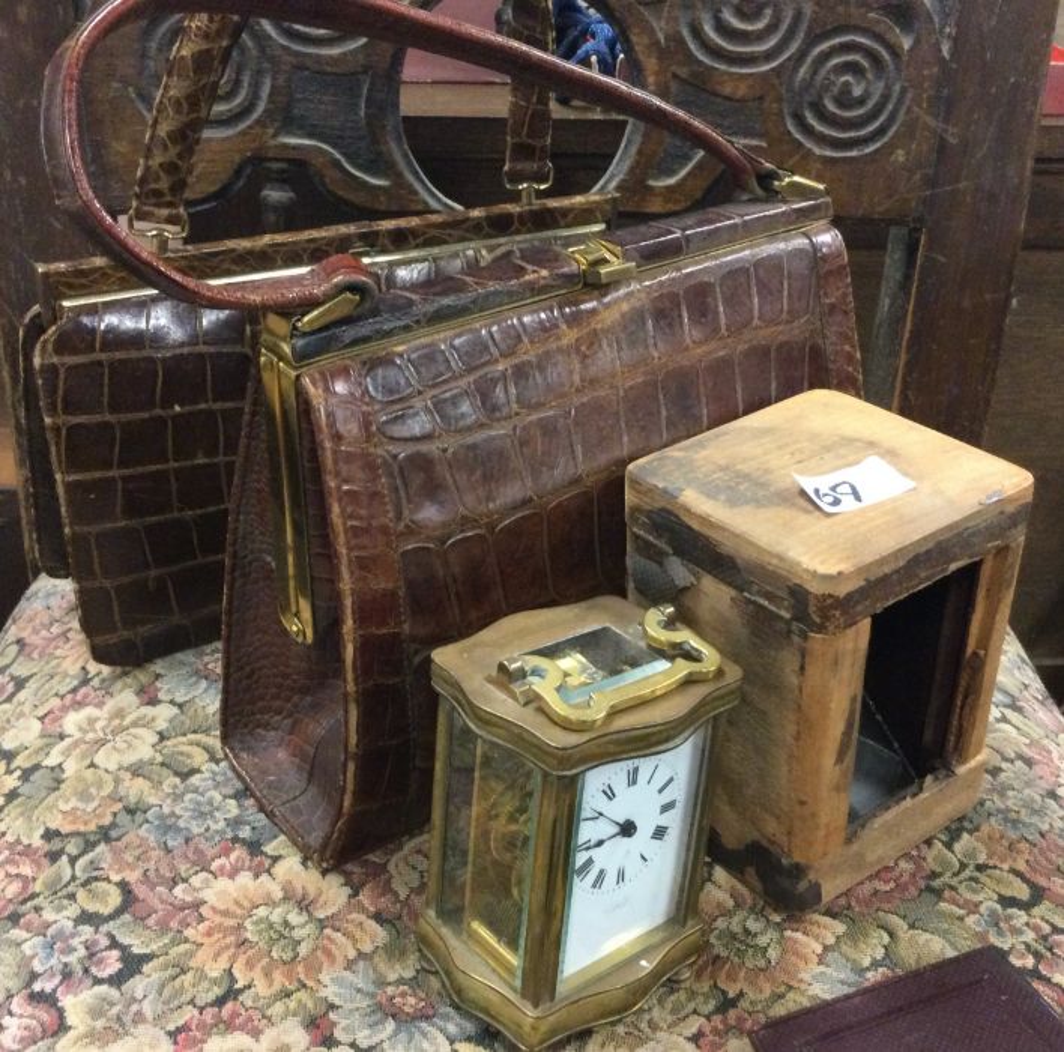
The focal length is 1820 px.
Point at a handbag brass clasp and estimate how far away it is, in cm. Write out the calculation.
Location: (603, 262)
Edges: (570, 251), (634, 274)
Size in the image = sqrt((634 - 570)**2 + (274 - 251)**2) = 68 px
True size ~ 2.4 cm
Distance = focal length * true size / size in the image = 1820 * 2.4 / 68 = 64.2 cm
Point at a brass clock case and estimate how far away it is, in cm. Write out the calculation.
Location: (544, 809)
Edges: (513, 1039), (603, 597)
Size in the image = sqrt((603 - 513)**2 + (1039 - 597)**2) = 451 px
True size ~ 13.7 cm
Distance = focal length * true size / size in the image = 1820 * 13.7 / 451 = 55.3 cm
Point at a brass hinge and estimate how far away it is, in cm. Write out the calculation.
Location: (286, 480)
Edges: (274, 314), (298, 642)
Size in the image = sqrt((298 - 274)**2 + (642 - 314)**2) = 329 px
True size ~ 10.6 cm
Distance = focal length * true size / size in the image = 1820 * 10.6 / 329 = 58.6 cm
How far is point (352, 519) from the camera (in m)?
0.572
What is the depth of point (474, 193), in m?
0.834
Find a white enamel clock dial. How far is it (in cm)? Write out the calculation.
Location: (628, 849)
Edges: (568, 976), (704, 729)
Size in the image = sqrt((704 - 568)**2 + (976 - 729)**2) = 282 px
True size ~ 8.6 cm
Distance = focal length * true size / size in the image = 1820 * 8.6 / 282 = 55.5 cm
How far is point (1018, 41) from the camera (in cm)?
73.1
